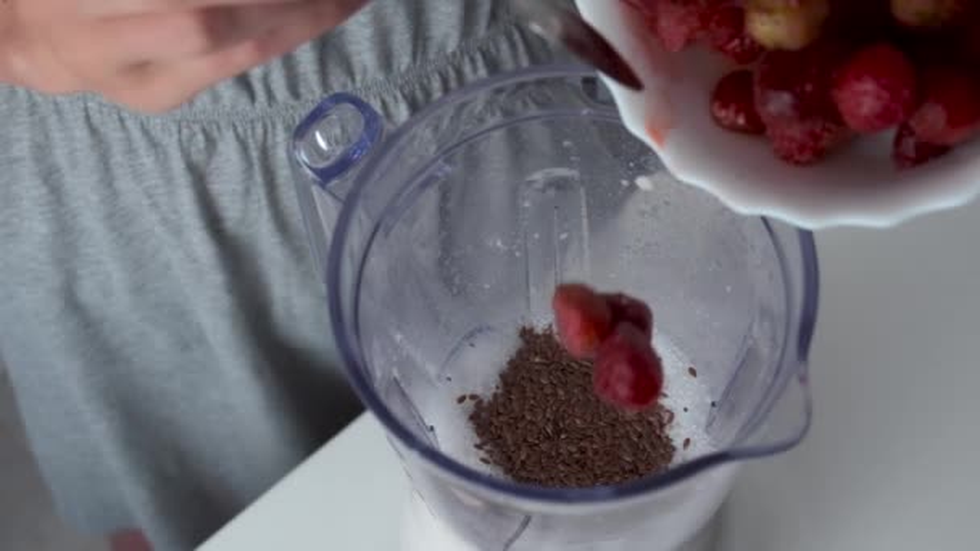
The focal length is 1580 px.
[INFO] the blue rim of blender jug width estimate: 6 inches
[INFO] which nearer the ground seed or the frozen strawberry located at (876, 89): The frozen strawberry
